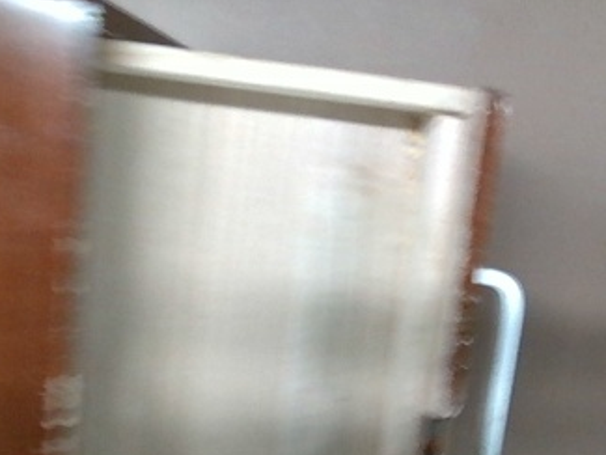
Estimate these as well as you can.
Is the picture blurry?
Yes, quite blurry.
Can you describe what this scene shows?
It looks like an open wooden drawer with a pale, empty-looking interior, seen at a tilt. Reddish-brown wood is on the left and along the drawer's front, which has a curved, light metallic handle. The background is a plain greyish-brown surface.
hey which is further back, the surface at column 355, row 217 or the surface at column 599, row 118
surface at column 599, row 118
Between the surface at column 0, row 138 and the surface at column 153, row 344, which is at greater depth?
surface at column 153, row 344
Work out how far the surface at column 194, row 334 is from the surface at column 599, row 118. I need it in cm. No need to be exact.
30
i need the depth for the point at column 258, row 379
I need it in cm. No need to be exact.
38
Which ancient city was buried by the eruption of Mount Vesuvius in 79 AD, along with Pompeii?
Herculaneum was also buried by that eruption.
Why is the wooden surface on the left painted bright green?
It isn't green; the wooden surface on the left is reddish-brown.
